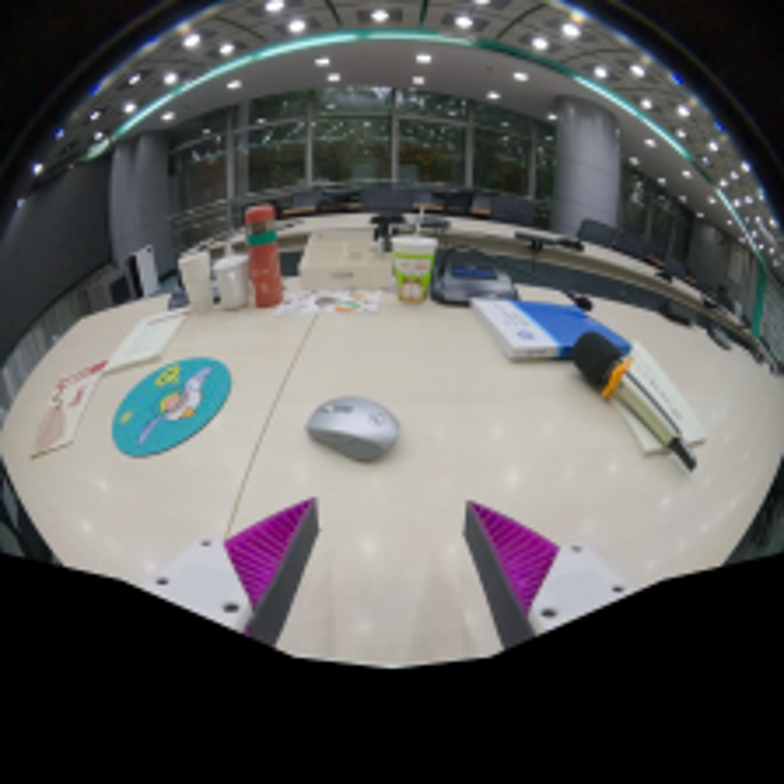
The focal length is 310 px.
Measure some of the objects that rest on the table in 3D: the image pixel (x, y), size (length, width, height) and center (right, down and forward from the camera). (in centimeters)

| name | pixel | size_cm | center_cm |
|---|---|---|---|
| silver computer mouse | [358, 428] | [8.2, 5.2, 3.6] | [-3.7, 4.0, 30.6] |

